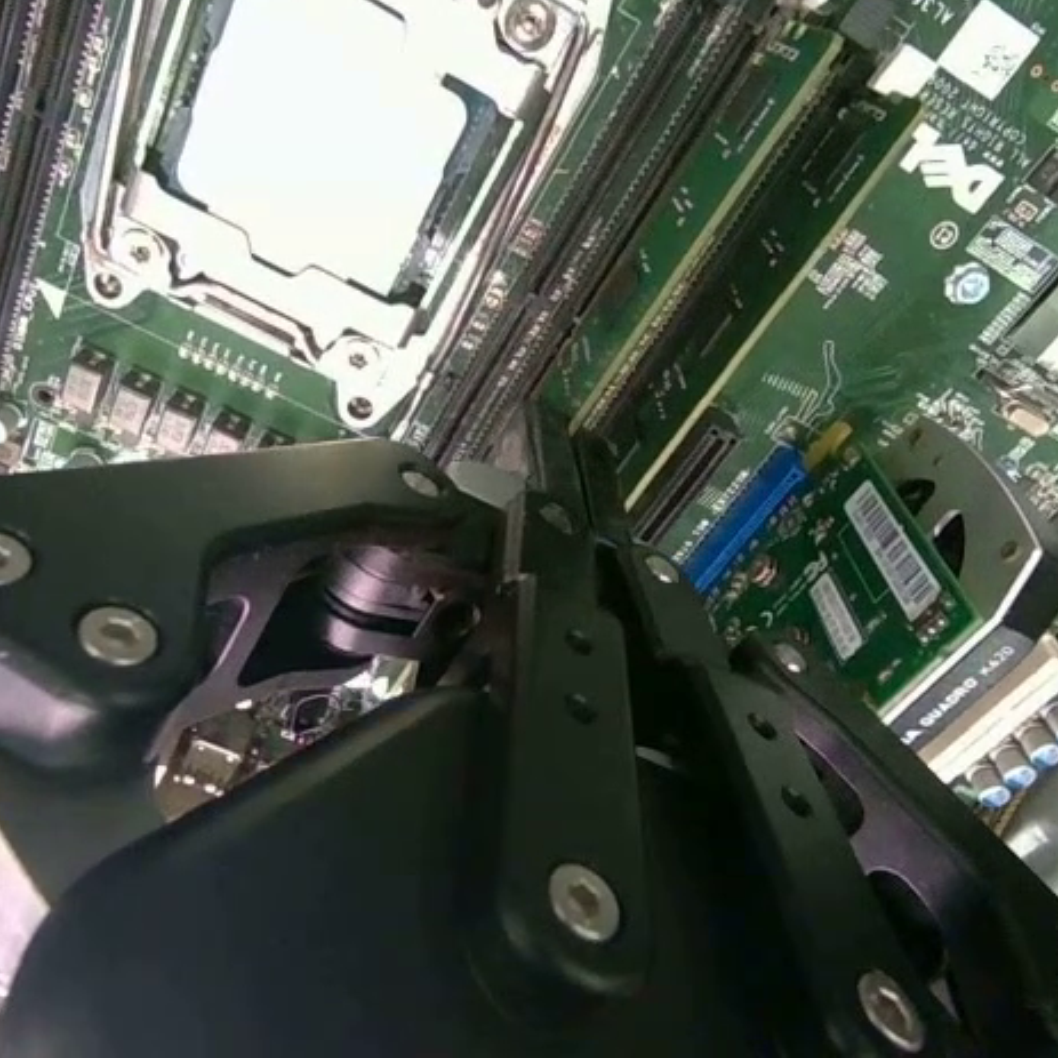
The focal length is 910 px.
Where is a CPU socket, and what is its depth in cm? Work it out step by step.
Location: (334, 138)
Edge pixels: (135, 24), (516, 211)
Apparent size = sqrt((516 - 135)^2 + (211 - 24)^2) = 424 px
True size: about 7.3 cm
Depth = focal length * true size / apparent size = 910 * 7.3 / 424 = 15.7 cm
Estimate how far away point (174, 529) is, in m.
0.086
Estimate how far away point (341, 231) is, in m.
0.168
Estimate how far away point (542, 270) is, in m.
0.176
